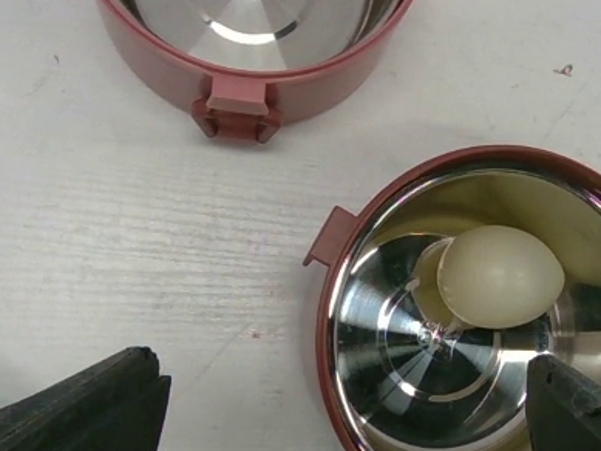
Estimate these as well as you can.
- Length of the straight line joining pixel (421, 419) and pixel (57, 334)?
1. 1.7 inches 2. 0.8 inches 3. 3.4 inches 4. 6.8 inches
- 4
- Length of the straight line joining pixel (102, 433) and pixel (587, 450)?
1. 0.9 inches 2. 1.7 inches 3. 5.8 inches 4. 3.2 inches
- 4
- Length of the straight line joining pixel (84, 196) and pixel (125, 386)?
1. 16.8 inches 2. 8.3 inches 3. 34.1 inches 4. 69.0 inches
- 2
- what is distance of pixel (84, 196) to the camera
1. 12.7 inches 2. 8.5 inches 3. 5.7 inches
- 1
